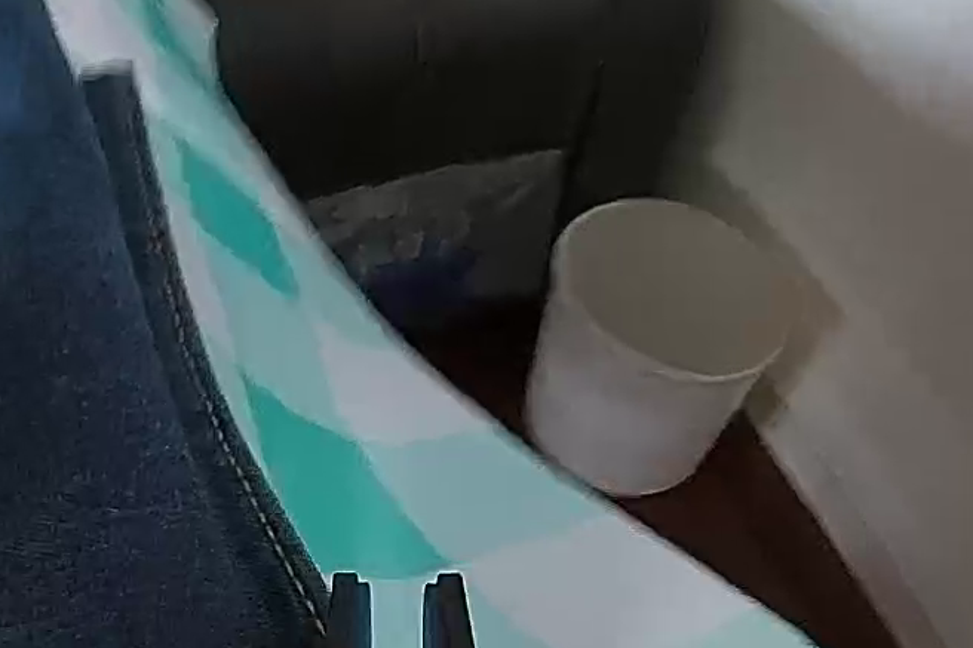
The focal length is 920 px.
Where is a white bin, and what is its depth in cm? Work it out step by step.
Position in the image: (663, 312)
Opposite edges: (630, 494), (684, 206)
Size in the image = sqrt((684 - 630)**2 + (494 - 206)**2) = 293 px
Real size ~ 28.8 cm
Distance = focal length * real size / size in the image = 920 * 28.8 / 293 = 90.4 cm
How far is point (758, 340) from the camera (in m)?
0.805
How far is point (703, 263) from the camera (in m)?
0.847
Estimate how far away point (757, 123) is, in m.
0.806
